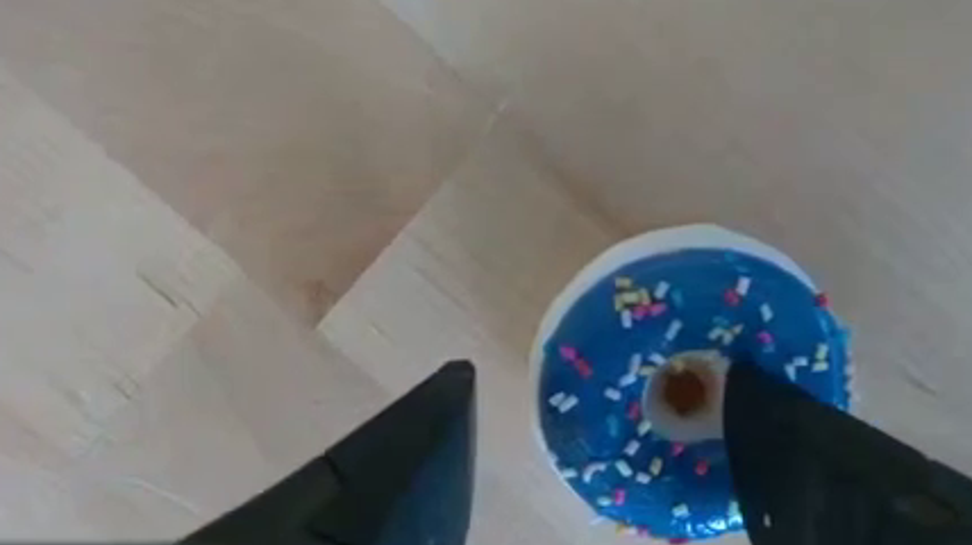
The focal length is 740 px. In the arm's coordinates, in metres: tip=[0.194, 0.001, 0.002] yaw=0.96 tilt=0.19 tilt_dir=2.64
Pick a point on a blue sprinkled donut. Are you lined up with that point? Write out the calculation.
Blue sprinkled donut: at (646, 387)
Where the gripper would land: (613, 407)
Offset right in the picture ~ 0.003 m
Offset up in the picture ~ 0.006 m
Picture right, in the arm's axes = (cos(yaw), sin(yaw)) = (cos(0.96), sin(0.96)) = (0.574, 0.819)
Picture up, in the arm's axes = (-sin(yaw), cos(yaw)) = (-0.819, 0.574)
Move = offset right * picture right + offset up * picture up = 0.003 * (0.574, 0.819) + 0.006 * (-0.819, 0.574) = (-0.003, 0.006) m
New position = tip + move = (0.194, 0.001) + (-0.003, 0.006) = (0.191, 0.007) m
Length of the move = sqrt((-0.003)**2 + 0.006**2) = 0.007 m
Lined up (within 0.02 m)? 0.007 < 0.02, so yes
